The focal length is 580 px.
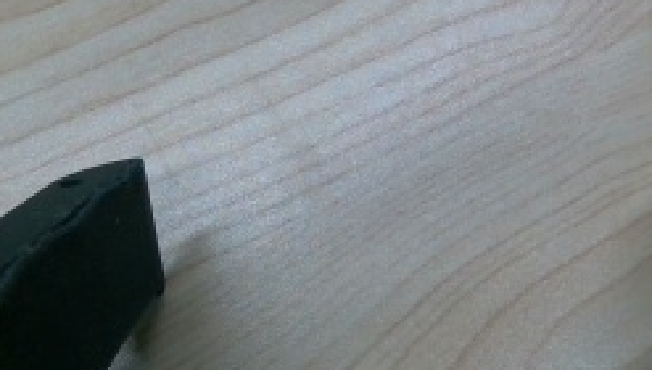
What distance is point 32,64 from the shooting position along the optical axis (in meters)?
0.120

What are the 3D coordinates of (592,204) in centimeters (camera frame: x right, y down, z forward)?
(4.8, 0.4, 9.8)

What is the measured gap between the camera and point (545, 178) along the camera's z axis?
10.1cm

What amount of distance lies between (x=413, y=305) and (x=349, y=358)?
0.044 ft

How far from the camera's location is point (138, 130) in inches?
4.43

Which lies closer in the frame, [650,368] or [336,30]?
[650,368]

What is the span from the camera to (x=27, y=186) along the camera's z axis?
0.110 m

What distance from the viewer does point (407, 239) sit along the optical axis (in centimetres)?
9.9

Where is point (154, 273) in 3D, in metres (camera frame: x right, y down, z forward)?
(-0.026, 0.014, 0.092)

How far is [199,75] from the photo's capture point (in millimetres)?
116

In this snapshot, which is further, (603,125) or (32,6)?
(32,6)

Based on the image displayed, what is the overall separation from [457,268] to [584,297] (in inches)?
0.87

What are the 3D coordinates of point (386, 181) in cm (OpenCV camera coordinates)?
(1.1, -0.1, 10.4)

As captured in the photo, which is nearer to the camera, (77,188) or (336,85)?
(77,188)

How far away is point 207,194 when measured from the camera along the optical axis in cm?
10.6

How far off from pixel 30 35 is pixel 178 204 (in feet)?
0.162

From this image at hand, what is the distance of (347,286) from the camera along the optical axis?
0.320 feet

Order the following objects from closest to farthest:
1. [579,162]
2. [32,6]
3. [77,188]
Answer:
1. [77,188]
2. [579,162]
3. [32,6]

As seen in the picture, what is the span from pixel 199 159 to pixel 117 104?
2.0cm

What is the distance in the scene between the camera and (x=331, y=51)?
11.5 centimetres

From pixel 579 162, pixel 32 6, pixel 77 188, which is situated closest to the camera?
pixel 77 188

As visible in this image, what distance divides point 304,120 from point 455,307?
0.045 m

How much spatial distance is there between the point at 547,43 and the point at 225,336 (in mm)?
83
